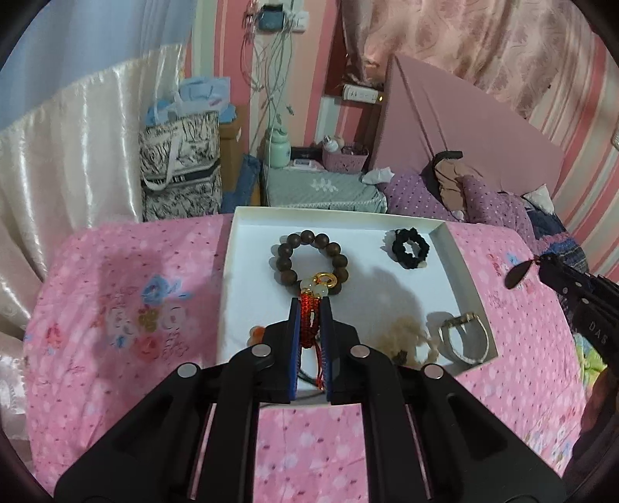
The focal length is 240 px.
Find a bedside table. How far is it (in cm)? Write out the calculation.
Position in the image: (321, 186)
Endpoints: (266, 185), (382, 192)
Size in pixels = sqrt((382 - 266)^2 + (192 - 185)^2) = 116 px
Real size: about 46.7 cm
Depth = focal length * real size / size in pixels = 240 * 46.7 / 116 = 96.6 cm
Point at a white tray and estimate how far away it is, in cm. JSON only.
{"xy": [228, 279], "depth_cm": 25.4}
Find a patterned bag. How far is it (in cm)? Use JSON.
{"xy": [179, 166], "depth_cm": 53.3}
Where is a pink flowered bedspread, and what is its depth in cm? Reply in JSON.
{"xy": [127, 321], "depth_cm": 19.4}
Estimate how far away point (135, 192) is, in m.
0.399
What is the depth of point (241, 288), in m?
0.267
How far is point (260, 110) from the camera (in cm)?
85.5
